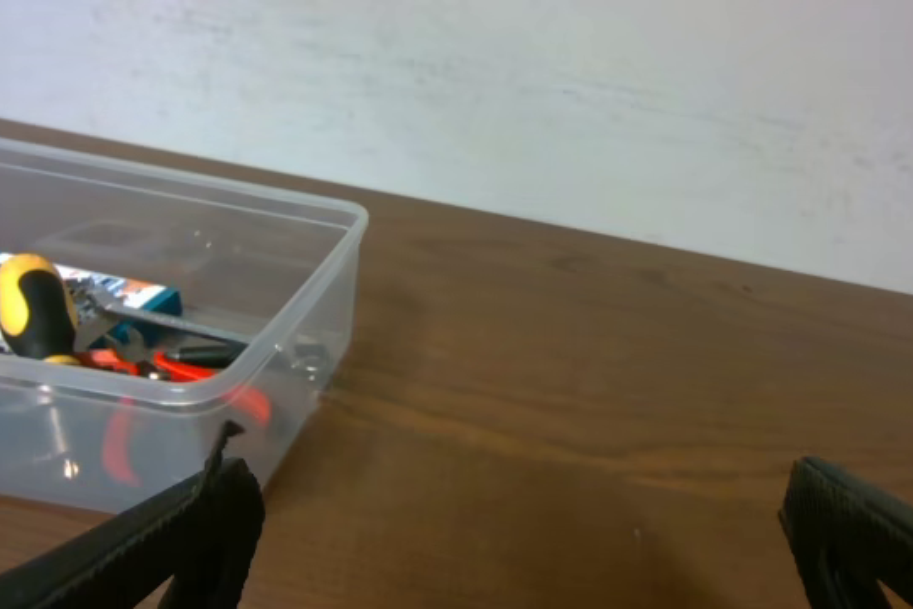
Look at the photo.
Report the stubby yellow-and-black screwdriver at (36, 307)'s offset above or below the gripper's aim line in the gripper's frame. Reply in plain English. For the arm to point straight at the stubby yellow-and-black screwdriver at (36, 307), its up/down shift in the gripper's own frame is 42 millimeters down.
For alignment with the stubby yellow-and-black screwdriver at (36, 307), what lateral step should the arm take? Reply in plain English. Roughly 239 millimeters left.
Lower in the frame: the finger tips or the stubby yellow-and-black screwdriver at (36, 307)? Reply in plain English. In the frame, the finger tips appear lower than the stubby yellow-and-black screwdriver at (36, 307).
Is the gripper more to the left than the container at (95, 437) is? no
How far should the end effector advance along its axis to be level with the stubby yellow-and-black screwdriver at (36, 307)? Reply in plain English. The stubby yellow-and-black screwdriver at (36, 307) is 169 millimeters ahead.
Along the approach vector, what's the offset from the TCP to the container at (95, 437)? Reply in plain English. 93 millimeters more.
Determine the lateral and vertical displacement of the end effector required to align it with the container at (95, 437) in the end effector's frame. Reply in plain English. To line the gripper up with the container at (95, 437) in its own frame, it should move 161 millimeters left and 61 millimeters down.
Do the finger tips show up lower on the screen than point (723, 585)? No.
